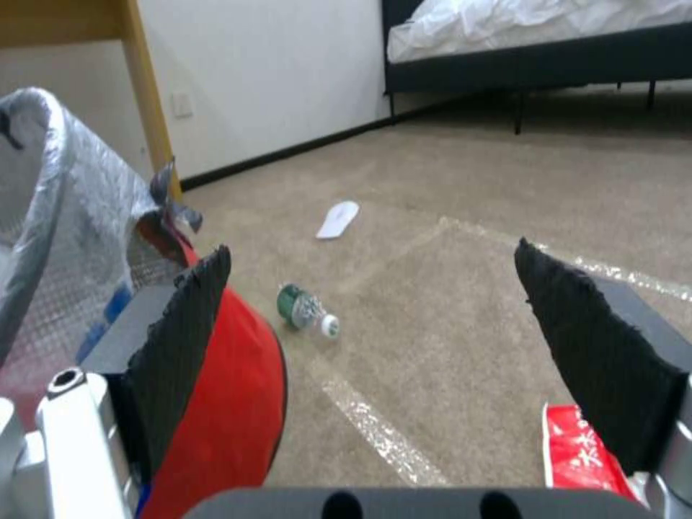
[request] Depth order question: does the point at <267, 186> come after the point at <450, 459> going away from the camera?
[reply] Yes.
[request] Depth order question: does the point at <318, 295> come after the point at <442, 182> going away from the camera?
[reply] No.
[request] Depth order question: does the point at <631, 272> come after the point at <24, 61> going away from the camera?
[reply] No.
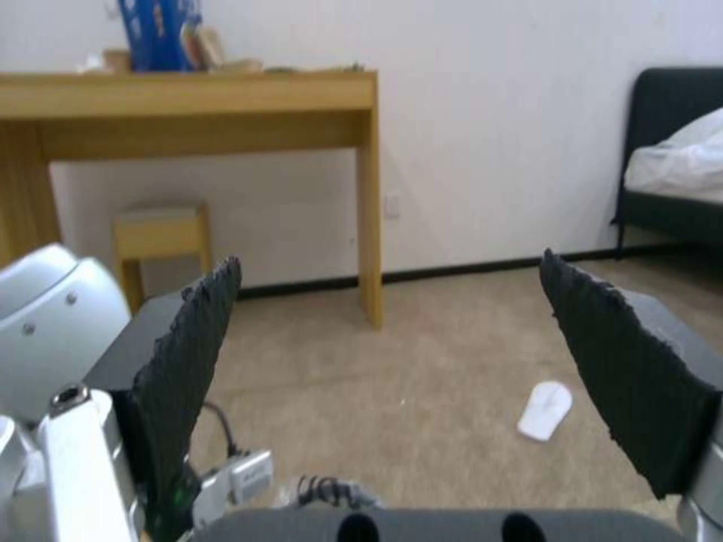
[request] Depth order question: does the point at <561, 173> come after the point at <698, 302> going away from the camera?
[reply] Yes.
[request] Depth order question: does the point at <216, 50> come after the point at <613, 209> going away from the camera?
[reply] No.
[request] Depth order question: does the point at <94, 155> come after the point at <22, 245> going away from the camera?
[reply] Yes.
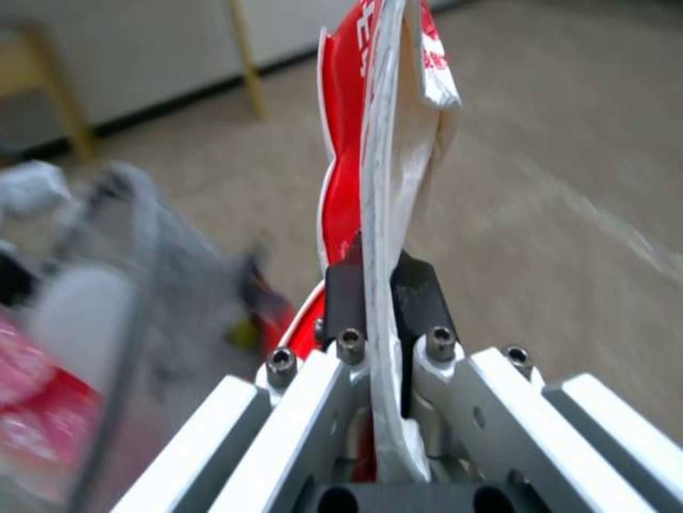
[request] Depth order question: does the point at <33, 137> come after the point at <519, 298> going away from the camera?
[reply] Yes.
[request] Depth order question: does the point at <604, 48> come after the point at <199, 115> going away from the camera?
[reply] No.
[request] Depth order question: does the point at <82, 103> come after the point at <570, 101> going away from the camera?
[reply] Yes.
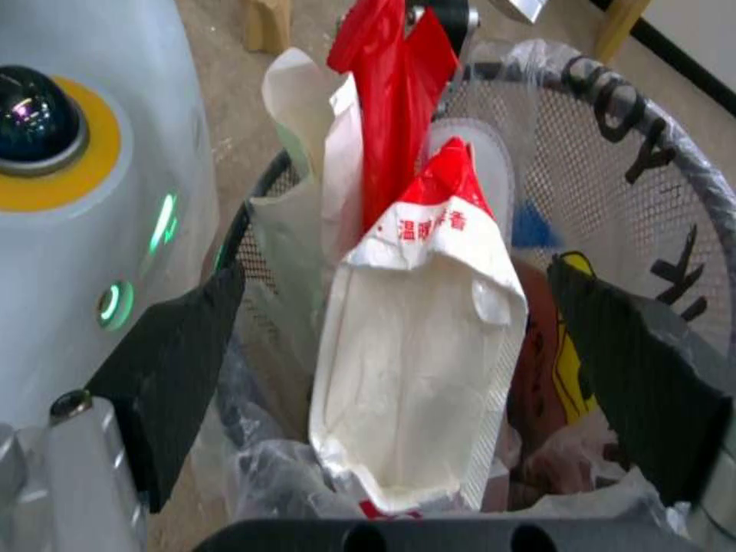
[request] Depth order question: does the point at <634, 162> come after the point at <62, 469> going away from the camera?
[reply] Yes.
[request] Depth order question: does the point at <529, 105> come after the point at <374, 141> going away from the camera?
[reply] Yes.
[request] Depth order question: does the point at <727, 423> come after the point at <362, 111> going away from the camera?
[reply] No.
